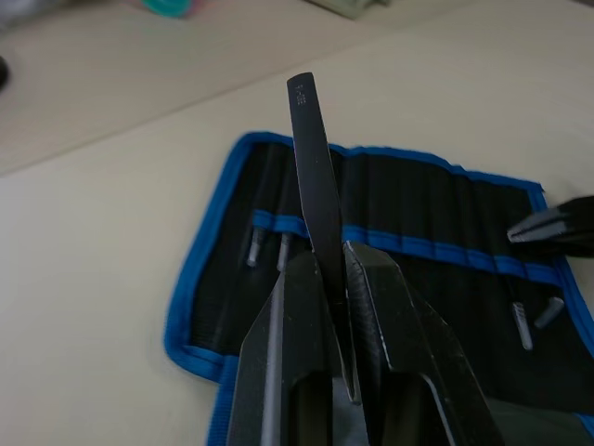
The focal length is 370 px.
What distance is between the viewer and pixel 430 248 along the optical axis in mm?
201

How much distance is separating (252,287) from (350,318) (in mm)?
101

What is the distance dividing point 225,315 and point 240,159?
103 mm

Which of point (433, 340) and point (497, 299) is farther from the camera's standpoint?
point (497, 299)

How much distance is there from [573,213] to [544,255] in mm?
28

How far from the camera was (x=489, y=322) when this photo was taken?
182 mm

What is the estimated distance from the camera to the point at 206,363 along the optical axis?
0.152 meters

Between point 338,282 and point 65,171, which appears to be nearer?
point 338,282

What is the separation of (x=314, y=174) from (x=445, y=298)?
0.399 ft

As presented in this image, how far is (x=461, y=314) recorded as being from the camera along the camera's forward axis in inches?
7.22

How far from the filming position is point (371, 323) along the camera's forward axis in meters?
0.065

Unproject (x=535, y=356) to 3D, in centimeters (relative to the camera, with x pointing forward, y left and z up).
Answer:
(17.3, -11.4, -6.3)

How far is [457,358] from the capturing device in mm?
61

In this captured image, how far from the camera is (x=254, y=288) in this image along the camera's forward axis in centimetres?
17.8

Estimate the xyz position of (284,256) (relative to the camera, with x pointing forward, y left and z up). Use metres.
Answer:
(0.189, 0.007, -0.017)

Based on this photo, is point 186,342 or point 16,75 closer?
point 186,342

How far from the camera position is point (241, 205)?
0.206 meters

